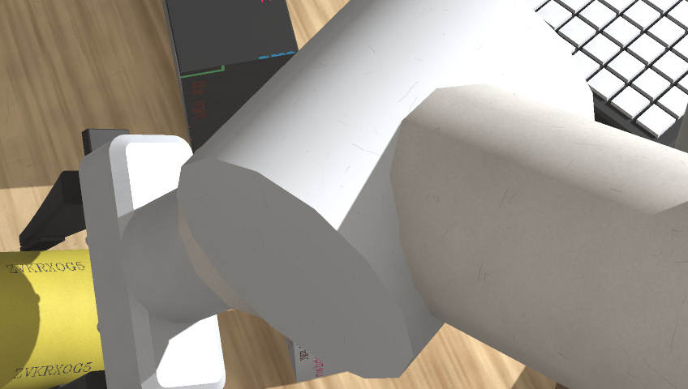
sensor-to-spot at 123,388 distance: 21.5 in.
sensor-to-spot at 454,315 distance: 15.7 in.
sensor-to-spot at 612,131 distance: 15.1 in.
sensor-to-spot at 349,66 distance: 16.6 in.
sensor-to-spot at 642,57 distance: 35.0 in.
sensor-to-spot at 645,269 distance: 13.3 in.
